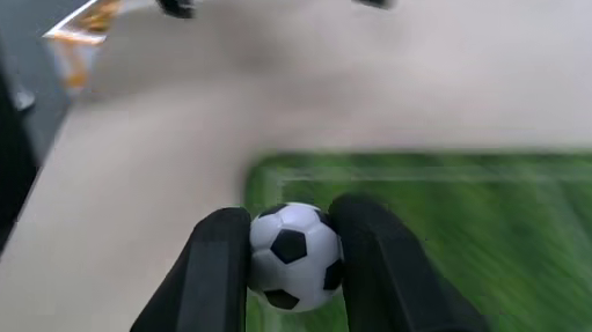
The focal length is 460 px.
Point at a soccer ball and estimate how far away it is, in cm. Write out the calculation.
Location: (296, 253)
Edge pixels: (295, 311), (297, 204)
Size in pixels = sqrt((297 - 295)**2 + (311 - 204)**2) = 107 px
Physical size ~ 2.1 cm
Distance = focal length * physical size / size in pixels = 460 * 2.1 / 107 = 9.0 cm
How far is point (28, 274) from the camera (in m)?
0.164
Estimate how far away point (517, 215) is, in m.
0.172
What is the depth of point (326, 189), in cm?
18.4
